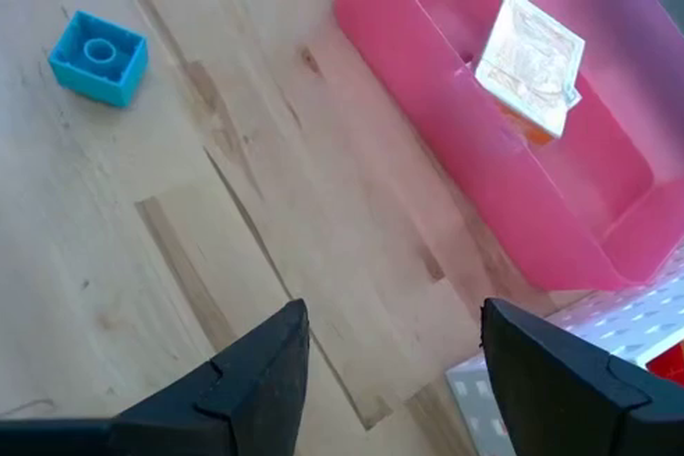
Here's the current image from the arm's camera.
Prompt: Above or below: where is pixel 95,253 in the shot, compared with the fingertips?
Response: above

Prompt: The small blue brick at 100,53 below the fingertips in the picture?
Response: no

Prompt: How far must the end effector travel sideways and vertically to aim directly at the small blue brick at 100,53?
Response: left: 5.4 inches, then up: 2.7 inches

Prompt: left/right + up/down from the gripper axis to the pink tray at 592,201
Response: right: 6.1 inches, then down: 1.0 inches

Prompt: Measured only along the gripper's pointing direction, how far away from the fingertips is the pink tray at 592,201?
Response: about 8.7 inches

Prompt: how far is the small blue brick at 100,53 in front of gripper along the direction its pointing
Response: about 5.5 inches

